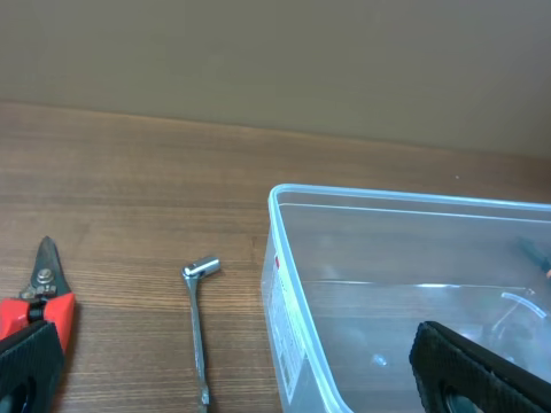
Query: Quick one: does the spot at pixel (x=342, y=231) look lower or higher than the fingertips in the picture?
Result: Higher.
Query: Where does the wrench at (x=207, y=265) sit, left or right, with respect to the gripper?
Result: Left.
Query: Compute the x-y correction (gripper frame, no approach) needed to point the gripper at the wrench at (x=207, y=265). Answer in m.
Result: 0.028 m left, 0.117 m down.
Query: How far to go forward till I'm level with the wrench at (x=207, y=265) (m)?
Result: 0.201 m.
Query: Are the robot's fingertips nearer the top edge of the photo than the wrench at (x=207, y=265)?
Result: No.
